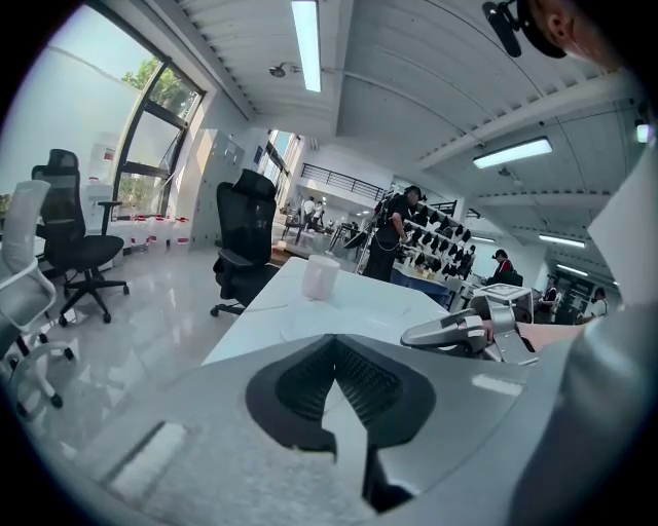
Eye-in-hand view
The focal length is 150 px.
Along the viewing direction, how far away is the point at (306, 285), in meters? About 0.37 m.
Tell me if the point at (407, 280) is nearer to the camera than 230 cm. Yes.
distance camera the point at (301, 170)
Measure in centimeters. About 515 cm.
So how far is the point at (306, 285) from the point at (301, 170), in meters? About 5.89 m.
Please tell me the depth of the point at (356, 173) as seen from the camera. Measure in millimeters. About 5097 mm.
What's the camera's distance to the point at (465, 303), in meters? About 1.42 m.
